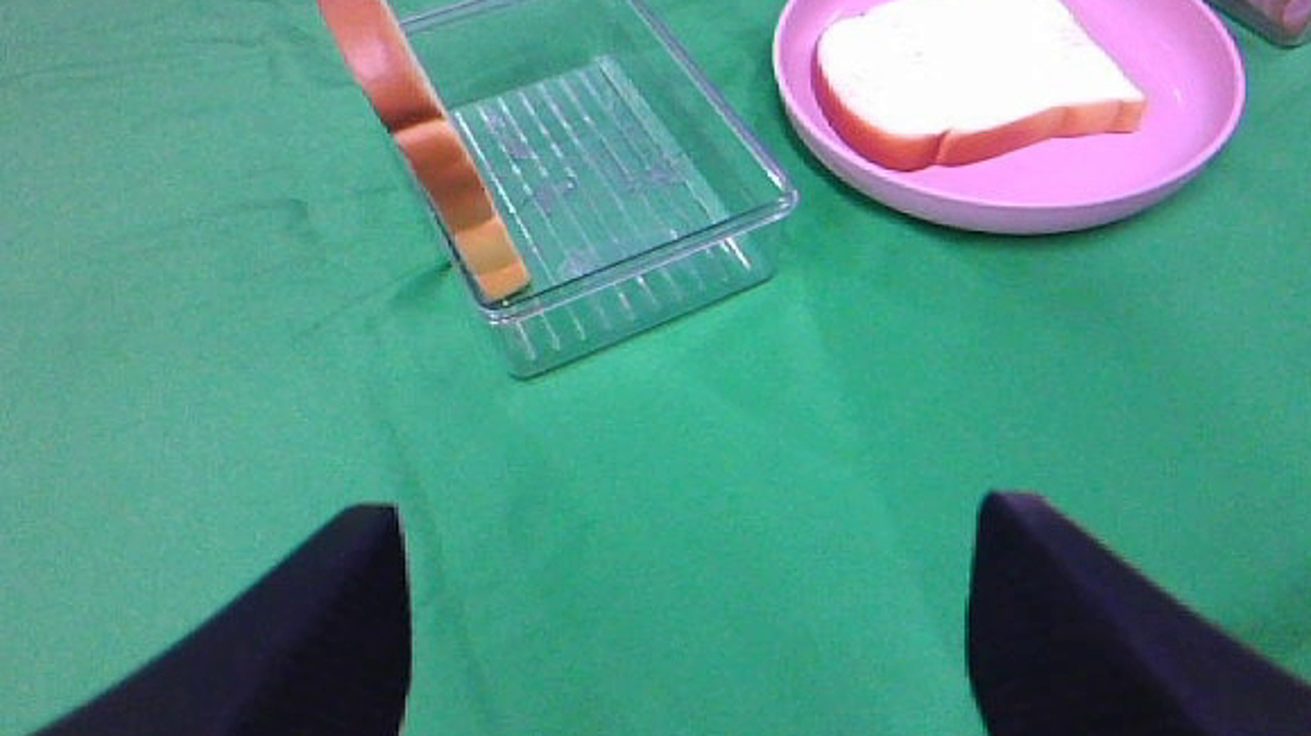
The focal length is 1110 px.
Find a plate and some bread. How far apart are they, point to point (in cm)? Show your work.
Plate: pixel (1067, 184), depth ≈ 49.6 cm
Bread: pixel (963, 73), depth ≈ 51.8 cm
Difference in the image plane ≈ 6.7 cm
Depth difference = 51.8 - 49.6 = 2.2 cm
Distance = √(difference in the image plane² + depth difference²) = √(6.7² + 2.2²) = 7.1 cm
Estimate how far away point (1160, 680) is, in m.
0.081
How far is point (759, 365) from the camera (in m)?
0.444
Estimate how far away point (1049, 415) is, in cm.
42.3
